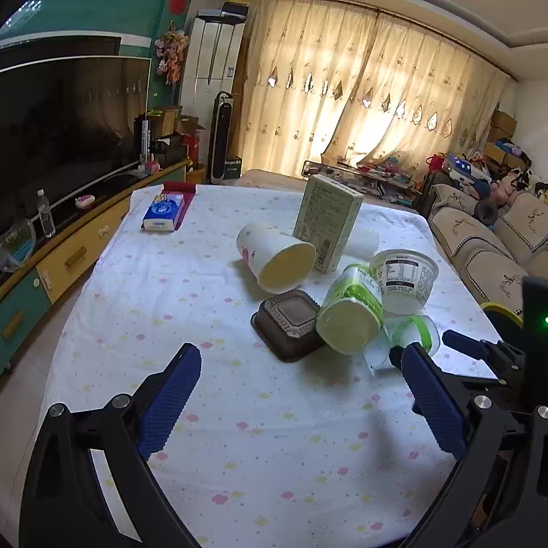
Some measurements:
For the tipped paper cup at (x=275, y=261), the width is 9.8 cm.
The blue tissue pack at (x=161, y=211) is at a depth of 36.4 cm.
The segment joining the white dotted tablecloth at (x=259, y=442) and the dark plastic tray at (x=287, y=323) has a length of 11.6 cm.
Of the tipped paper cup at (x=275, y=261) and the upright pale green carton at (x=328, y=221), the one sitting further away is the upright pale green carton.
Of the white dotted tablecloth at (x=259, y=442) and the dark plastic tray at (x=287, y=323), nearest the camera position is the white dotted tablecloth.
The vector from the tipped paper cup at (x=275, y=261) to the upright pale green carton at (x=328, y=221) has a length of 10.0 cm.
